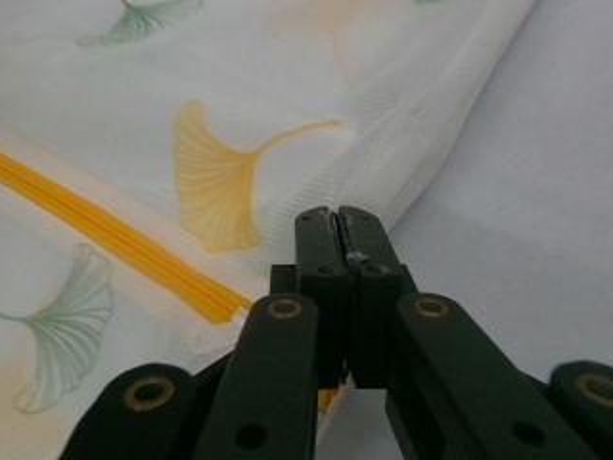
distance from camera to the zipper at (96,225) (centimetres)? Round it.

Approximately 15 centimetres.

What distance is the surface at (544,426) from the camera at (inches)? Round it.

The surface at (544,426) sits about 2 inches away.

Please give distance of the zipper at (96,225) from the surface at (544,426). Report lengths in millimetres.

I'd say 143 millimetres.

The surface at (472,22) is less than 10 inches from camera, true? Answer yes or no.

Yes

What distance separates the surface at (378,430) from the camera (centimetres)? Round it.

Estimated at 9 centimetres.

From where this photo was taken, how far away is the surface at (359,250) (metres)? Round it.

0.09 metres, roughly.

